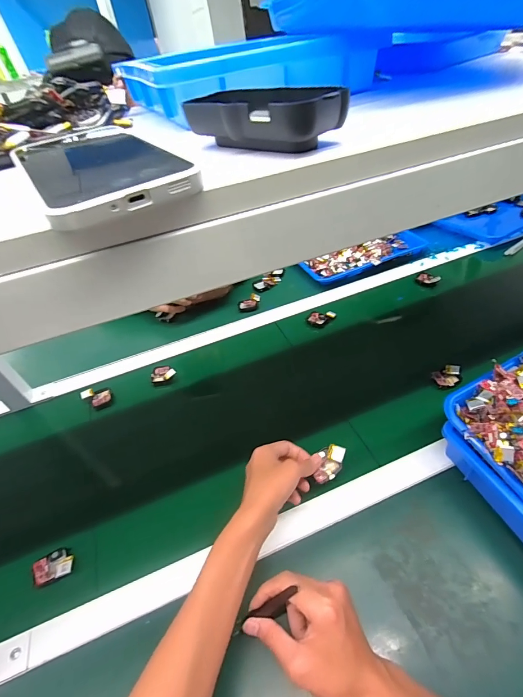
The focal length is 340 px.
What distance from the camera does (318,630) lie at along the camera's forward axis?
29.7cm

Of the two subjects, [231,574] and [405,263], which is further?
[405,263]

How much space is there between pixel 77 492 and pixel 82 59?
906mm

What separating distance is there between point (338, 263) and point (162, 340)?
47.9cm

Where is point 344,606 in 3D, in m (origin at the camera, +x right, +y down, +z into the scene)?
(0.079, 0.245, 0.310)

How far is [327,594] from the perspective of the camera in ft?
1.029

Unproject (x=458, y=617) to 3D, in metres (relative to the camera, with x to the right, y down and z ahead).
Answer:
(0.214, 0.292, 0.348)

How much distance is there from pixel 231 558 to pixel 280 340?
461 millimetres

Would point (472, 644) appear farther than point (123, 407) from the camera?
No

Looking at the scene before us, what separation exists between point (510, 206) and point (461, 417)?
2.936ft

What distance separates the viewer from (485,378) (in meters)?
0.460

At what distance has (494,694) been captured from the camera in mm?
307

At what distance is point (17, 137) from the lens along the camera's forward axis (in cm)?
28.0

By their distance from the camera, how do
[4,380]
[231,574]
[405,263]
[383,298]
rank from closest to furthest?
[231,574], [4,380], [383,298], [405,263]

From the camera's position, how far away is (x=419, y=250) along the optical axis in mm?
893

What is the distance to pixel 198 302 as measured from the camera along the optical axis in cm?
81.3

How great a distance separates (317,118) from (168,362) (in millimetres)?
572

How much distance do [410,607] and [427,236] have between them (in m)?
0.875

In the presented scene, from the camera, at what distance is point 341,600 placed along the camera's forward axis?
1.026 ft

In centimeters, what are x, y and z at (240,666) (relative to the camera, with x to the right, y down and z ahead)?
(-2.3, 35.9, 36.9)

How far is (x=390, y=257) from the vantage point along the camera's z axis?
0.865 m

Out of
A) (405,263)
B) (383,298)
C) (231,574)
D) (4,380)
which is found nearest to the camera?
(231,574)

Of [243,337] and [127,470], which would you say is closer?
[243,337]
